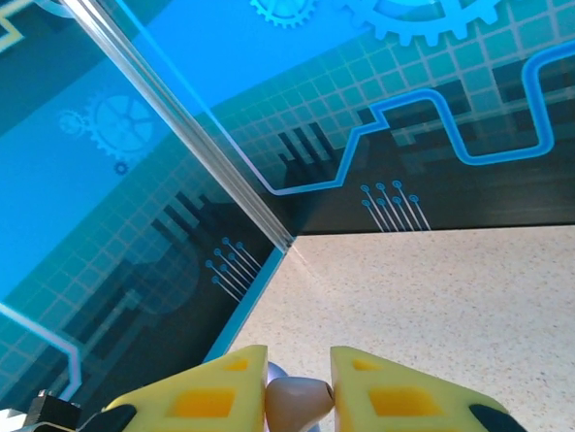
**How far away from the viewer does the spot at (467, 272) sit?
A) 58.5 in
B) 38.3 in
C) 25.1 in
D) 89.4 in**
C) 25.1 in

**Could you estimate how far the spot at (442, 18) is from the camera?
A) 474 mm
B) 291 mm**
A) 474 mm

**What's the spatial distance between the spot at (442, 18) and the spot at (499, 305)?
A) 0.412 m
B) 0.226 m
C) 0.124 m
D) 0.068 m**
A) 0.412 m

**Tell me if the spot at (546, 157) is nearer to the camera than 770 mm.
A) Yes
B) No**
A) Yes

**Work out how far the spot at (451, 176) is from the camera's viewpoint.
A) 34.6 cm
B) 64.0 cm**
B) 64.0 cm

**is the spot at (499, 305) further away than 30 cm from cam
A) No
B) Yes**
B) Yes

